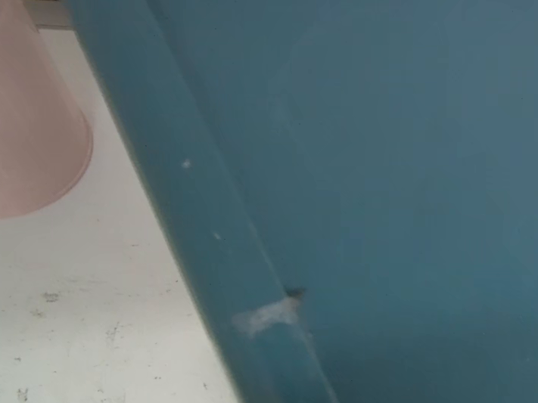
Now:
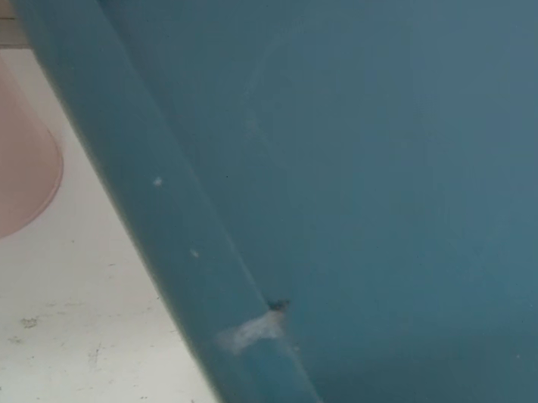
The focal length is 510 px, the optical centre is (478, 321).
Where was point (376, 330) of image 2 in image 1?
[397, 323]
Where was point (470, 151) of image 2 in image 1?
[497, 154]
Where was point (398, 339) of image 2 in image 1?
[418, 333]
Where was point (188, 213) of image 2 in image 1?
[223, 197]
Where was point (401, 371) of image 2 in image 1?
[420, 364]
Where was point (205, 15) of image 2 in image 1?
[248, 7]
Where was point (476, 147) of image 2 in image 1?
[503, 150]
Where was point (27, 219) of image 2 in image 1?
[55, 196]
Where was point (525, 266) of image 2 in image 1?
out of view
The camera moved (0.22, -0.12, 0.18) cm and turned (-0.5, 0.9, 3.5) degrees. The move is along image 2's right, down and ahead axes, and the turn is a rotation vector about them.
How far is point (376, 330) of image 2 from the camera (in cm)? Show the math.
Match in image 1: (397, 323)
Lens distortion: small
Corrected for the turn = (397, 323) rotated by (0.5, -0.9, -3.5) degrees = (389, 324)
Disparity in x = 389 - 376 = 13 px
Pixels from centre = 389 - 478 = -89 px
Depth = (focal length * move right - pixels from centre * move ahead) / disparity = (510 * 0.22 - (-89) * 0.18) / 13 = (112.2 - (-16.02)) / 13 = 128.22 / 13 = 9.9 cm
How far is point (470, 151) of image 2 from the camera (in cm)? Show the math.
Match in image 1: (497, 154)
Lens distortion: small, but non-square pixels can throw off triangulation
Estimated depth ≈ 11.8 cm
